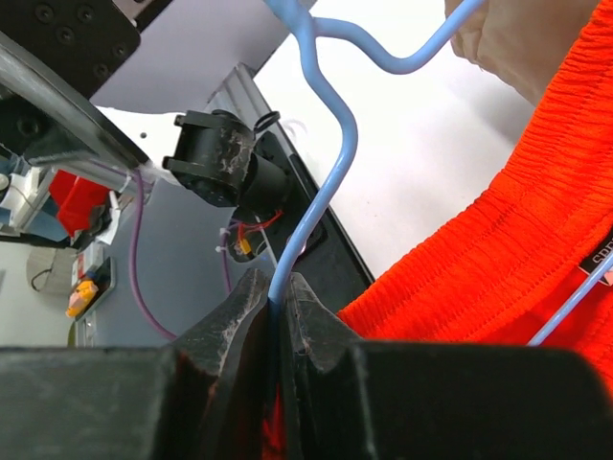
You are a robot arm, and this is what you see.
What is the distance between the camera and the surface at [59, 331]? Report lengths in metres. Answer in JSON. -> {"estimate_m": 2.509}
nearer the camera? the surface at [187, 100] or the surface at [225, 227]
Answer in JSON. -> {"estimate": "surface at [225, 227]"}
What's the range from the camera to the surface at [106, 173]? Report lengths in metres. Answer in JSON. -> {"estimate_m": 0.707}
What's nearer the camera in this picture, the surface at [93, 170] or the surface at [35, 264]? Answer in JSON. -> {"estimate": "surface at [93, 170]"}
